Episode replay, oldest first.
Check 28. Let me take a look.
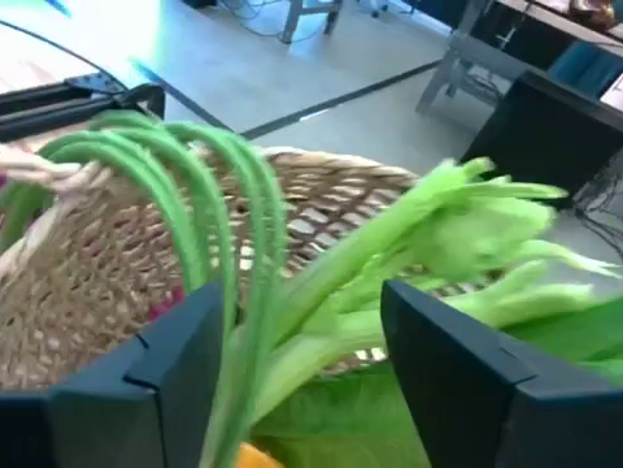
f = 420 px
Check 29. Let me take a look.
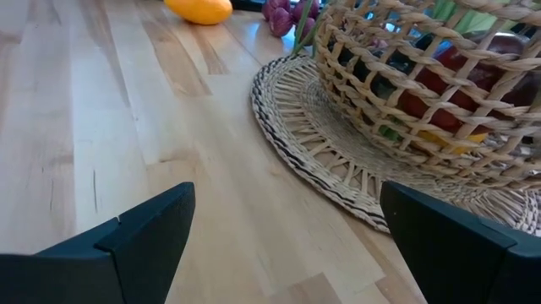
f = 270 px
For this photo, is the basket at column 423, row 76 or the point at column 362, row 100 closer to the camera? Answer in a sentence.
The basket at column 423, row 76 is closer to the camera.

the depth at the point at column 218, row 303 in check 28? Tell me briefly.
0.3 feet, roughly.

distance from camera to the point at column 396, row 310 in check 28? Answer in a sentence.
Its depth is about 0.3 feet.

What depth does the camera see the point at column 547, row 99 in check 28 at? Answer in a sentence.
I'd say 8.0 feet.

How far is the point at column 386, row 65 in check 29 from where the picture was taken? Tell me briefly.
About 0.7 feet.

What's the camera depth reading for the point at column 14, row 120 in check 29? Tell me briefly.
Approximately 0.7 feet.

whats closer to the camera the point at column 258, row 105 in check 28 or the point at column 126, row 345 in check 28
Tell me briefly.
Should be the point at column 126, row 345 in check 28.

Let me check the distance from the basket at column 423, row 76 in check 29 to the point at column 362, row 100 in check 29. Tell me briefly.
~0.2 feet

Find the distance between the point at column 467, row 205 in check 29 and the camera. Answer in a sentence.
I'd say 0.9 feet.

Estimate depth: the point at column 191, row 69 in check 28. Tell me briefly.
Depth: 9.2 feet.

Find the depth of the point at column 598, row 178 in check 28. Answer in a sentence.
It's roughly 9.1 feet from the lens.

